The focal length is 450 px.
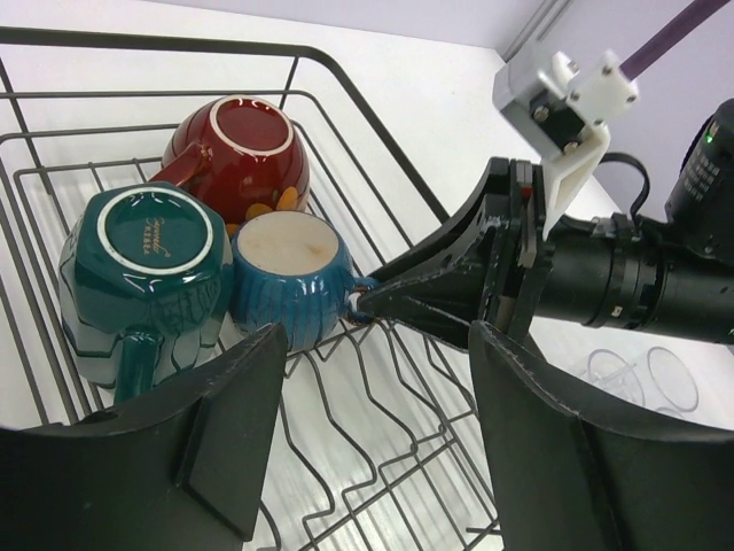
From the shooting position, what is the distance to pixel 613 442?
5.6 cm

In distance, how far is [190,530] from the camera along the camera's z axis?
0.079 meters

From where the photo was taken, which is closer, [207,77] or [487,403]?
[487,403]

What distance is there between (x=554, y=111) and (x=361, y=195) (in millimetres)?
299

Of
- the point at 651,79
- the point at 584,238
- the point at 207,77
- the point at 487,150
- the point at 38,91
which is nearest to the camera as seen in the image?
the point at 584,238

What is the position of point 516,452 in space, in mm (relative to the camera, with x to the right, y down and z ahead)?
(31, 38, 97)

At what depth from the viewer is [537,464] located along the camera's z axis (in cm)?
8.4

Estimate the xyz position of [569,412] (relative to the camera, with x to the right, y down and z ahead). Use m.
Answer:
(0.033, 0.023, 0.074)

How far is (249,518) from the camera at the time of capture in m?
0.109

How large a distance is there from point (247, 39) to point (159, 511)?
0.553 metres

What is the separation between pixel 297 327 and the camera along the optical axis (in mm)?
274

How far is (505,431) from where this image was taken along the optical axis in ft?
0.347

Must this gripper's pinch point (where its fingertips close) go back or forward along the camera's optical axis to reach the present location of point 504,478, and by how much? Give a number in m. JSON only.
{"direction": "back", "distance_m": 0.042}

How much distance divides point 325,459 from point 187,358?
5.40 inches

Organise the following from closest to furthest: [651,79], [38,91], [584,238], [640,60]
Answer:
[640,60] < [584,238] < [38,91] < [651,79]

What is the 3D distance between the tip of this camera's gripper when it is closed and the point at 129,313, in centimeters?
11.1

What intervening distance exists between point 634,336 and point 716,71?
40.4 cm

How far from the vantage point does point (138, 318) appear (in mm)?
189

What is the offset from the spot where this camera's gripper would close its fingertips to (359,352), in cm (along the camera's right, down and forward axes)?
(-1.2, 4.3, 21.5)

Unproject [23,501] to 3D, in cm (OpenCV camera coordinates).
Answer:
(-3.6, 2.3, 4.6)

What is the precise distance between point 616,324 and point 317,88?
1.396 feet

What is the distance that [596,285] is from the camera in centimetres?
22.4

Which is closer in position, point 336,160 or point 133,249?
point 133,249

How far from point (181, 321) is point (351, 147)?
34.5 cm

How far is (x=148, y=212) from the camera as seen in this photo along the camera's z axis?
199mm

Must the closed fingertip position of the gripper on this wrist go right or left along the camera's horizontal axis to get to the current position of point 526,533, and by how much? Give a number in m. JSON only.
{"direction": "right", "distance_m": 0.031}

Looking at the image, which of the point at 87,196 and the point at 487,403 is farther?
the point at 87,196
